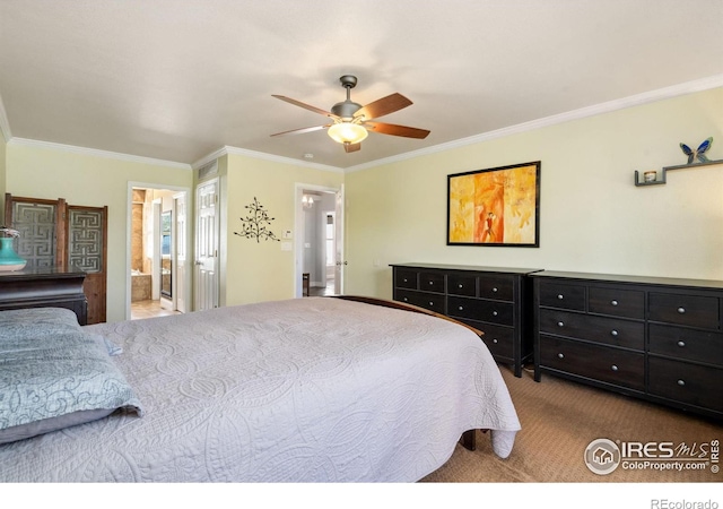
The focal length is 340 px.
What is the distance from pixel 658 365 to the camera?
244cm

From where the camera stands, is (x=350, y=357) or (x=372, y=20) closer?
(x=350, y=357)

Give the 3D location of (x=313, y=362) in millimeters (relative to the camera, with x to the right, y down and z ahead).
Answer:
(-186, 417, 1333)

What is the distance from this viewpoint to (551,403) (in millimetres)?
2646

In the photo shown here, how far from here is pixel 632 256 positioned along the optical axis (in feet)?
9.59

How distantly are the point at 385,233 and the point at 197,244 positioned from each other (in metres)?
2.90

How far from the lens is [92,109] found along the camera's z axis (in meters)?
3.13

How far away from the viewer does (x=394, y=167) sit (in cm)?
482

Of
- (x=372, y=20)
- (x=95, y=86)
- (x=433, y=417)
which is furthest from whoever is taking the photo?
(x=95, y=86)

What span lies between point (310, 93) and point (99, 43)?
4.49 ft

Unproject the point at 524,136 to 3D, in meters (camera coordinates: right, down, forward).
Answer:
(1.68, -1.22, 3.55)

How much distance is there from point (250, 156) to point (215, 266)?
61.1 inches

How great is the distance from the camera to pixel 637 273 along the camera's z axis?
2889 millimetres

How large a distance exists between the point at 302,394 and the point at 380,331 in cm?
68

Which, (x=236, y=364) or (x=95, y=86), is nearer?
(x=236, y=364)

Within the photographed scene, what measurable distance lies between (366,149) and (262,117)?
1547mm

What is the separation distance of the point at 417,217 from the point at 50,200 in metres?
4.44

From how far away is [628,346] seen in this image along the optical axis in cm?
256

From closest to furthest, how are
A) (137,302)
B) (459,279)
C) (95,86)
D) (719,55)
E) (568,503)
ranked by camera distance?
(568,503)
(719,55)
(95,86)
(459,279)
(137,302)

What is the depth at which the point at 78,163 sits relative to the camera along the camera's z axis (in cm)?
446

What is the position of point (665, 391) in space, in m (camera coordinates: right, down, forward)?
(2.12, 0.96, 2.40)

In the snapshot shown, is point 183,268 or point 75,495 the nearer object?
point 75,495

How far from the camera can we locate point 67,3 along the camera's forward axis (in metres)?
1.80
